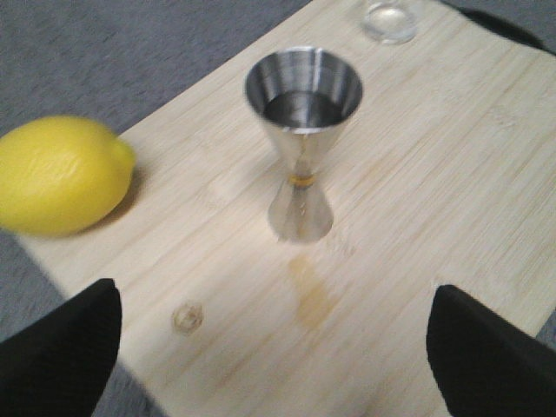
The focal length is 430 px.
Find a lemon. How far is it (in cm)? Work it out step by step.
Pixel: (66, 167)
Edges: (67, 115), (67, 234)
Span in pixels = 234 - 115 = 119 px
True span ≈ 6.7 cm
Distance = focal length · true span / span in pixels = 430 · 6.7 / 119 = 24.2 cm
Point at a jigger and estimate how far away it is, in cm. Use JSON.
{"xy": [304, 91], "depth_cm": 19.0}
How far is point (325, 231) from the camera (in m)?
0.261
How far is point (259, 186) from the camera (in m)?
0.282
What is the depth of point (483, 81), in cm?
32.4
